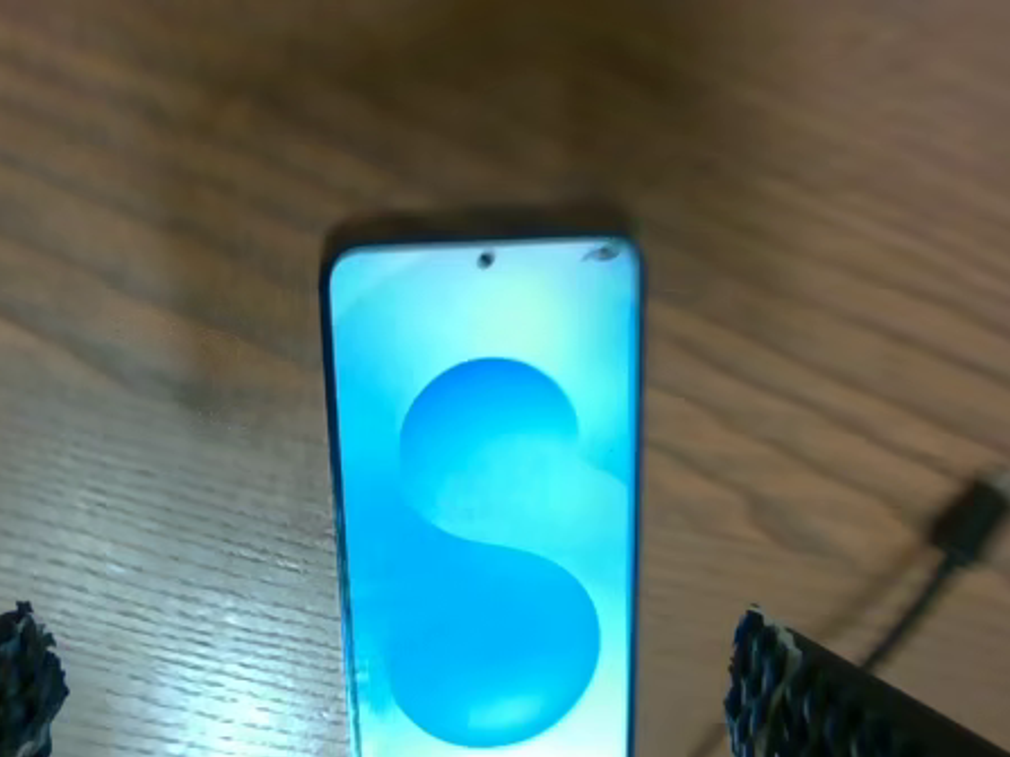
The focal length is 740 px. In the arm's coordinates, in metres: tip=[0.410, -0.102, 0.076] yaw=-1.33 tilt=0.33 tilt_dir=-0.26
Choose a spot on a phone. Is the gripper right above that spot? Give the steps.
Phone: at (477, 301)
Going straight down, the gripper lands at: (342, 496)
Error right in the image ~ 0.031 m
Error up in the image ~ 0.046 m
Image right, in the arm's axes = (cos(yaw), sin(yaw)) = (cos(-1.33), sin(-1.33)) = (0.238, -0.971)
Image up, in the arm's axes = (-sin(yaw), cos(yaw)) = (0.971, 0.238)
Move = error right * image right + error up * image up = 0.031 * (0.238, -0.971) + 0.046 * (0.971, 0.238) = (0.052, -0.019) m
New position = tip + move = (0.410, -0.102) + (0.052, -0.019) = (0.462, -0.121) m
Length of the move = sqrt(0.052**2 + (-0.019)**2) = 0.055 m
Lined up (within 0.02 m)? 0.055 >= 0.02, so no
